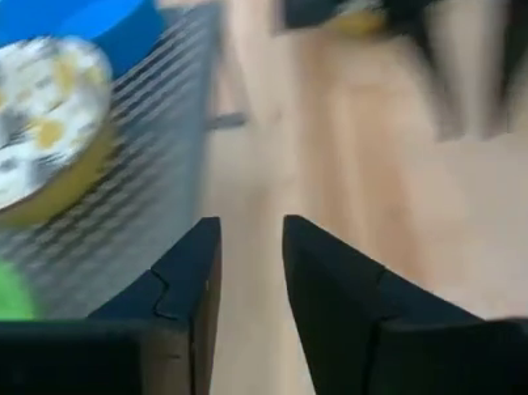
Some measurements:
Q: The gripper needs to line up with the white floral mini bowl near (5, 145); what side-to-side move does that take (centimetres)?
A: Left by 14 cm.
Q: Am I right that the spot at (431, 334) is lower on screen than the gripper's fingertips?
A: Yes.
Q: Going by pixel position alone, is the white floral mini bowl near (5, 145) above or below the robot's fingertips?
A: Above.
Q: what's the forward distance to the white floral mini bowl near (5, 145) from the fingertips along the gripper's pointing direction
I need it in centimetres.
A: Approximately 16 cm.
